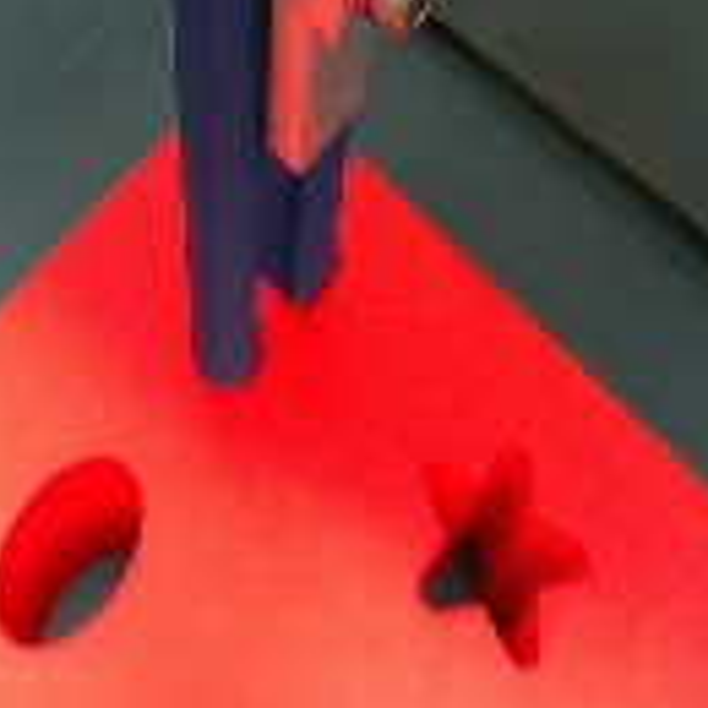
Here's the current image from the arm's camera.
Measured from the camera, pixel (182, 683) is 177 mm away.
The camera is separated from pixel (503, 427) by 209 mm.
Of pixel (40, 19) and pixel (187, 8), the one in front from the camera's view is pixel (187, 8).
